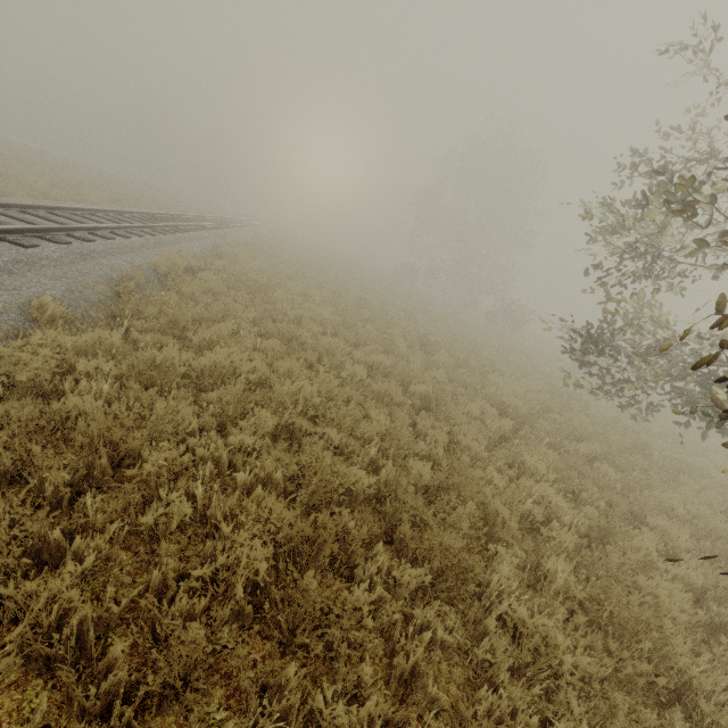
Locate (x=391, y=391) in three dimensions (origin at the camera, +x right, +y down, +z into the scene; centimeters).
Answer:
(55, 55, 716)

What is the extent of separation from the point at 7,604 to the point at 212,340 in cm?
528

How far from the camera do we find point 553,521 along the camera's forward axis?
210 inches

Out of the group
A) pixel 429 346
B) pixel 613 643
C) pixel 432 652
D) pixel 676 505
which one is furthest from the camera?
pixel 429 346

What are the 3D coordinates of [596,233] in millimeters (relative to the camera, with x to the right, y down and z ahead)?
(4940, -2766, 7730)

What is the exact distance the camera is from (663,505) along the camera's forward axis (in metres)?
7.11

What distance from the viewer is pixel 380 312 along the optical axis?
16297 millimetres

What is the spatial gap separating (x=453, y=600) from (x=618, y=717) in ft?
4.65

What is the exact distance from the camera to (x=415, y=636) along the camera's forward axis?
294 cm

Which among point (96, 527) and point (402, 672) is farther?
point (96, 527)

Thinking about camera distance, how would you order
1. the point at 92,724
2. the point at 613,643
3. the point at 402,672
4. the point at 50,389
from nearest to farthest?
1. the point at 92,724
2. the point at 402,672
3. the point at 613,643
4. the point at 50,389

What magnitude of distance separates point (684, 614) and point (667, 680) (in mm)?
1172

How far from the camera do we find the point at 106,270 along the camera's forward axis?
7914 mm

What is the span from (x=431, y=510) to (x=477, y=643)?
4.28 ft

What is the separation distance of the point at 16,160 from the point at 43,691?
2941 cm

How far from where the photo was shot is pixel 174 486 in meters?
3.72

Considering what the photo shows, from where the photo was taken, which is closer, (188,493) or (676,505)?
(188,493)

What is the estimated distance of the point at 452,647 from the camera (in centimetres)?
311

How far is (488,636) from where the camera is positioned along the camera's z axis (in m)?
3.31

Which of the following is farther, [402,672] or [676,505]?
[676,505]

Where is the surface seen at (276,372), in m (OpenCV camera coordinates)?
(-1.57, 0.15, 6.55)

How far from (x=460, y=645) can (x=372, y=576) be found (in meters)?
0.98
